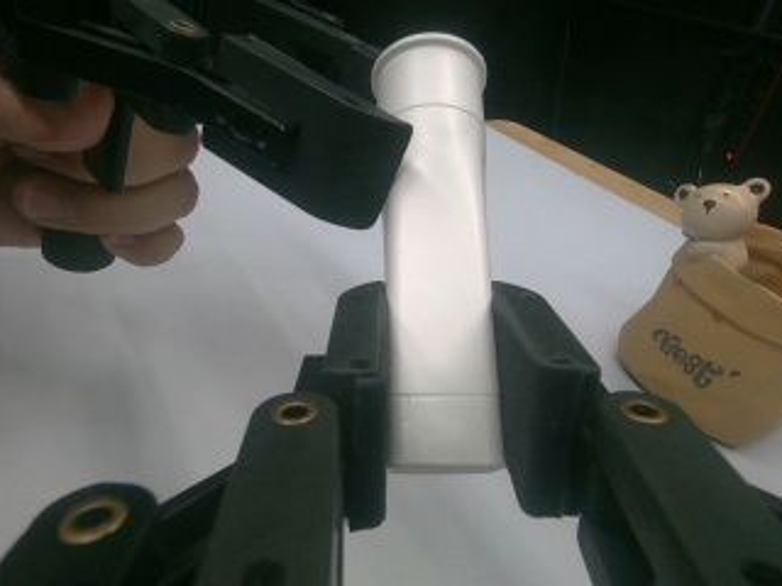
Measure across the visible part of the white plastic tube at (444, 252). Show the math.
True size ≈ 1.6 cm
Opposite edges: (387, 255), (485, 251)
Size in pixels = sqrt((485 - 387)^2 + (255 - 251)^2) = 98 px
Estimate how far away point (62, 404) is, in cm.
21.2
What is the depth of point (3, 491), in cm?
18.0
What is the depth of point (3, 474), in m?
0.185
